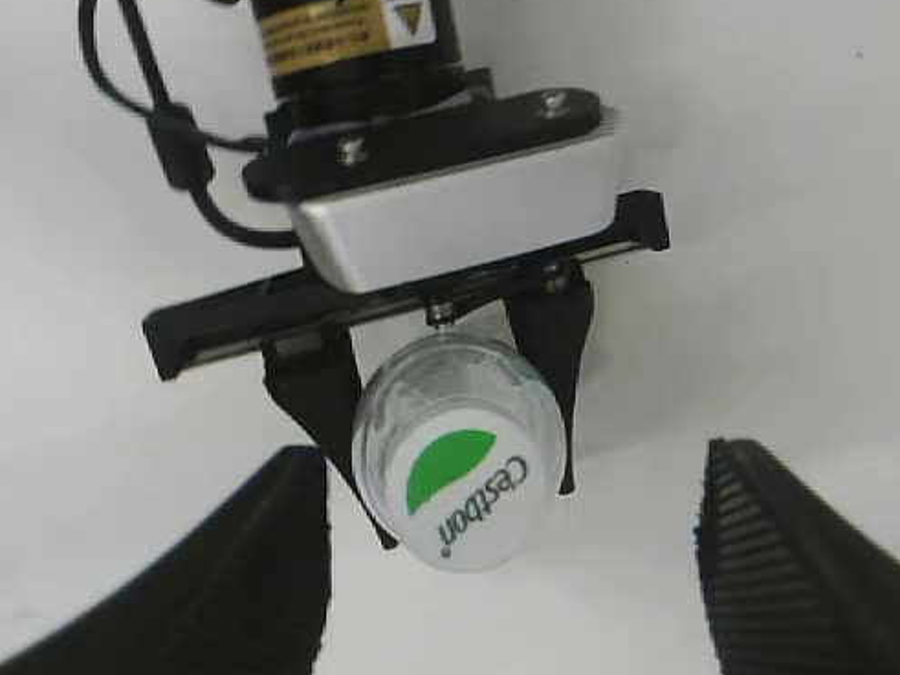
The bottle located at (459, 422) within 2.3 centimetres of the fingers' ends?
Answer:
nope
